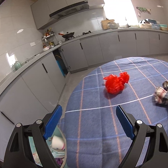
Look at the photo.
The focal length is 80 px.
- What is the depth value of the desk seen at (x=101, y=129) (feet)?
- about 0.6 feet
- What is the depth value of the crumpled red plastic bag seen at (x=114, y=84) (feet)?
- about 0.7 feet
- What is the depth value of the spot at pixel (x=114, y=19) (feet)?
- about 4.9 feet
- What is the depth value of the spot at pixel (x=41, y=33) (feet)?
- about 5.6 feet
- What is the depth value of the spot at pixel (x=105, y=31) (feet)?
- about 4.4 feet
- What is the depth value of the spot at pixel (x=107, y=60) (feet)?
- about 5.7 feet
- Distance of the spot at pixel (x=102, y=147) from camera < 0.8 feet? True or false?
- true
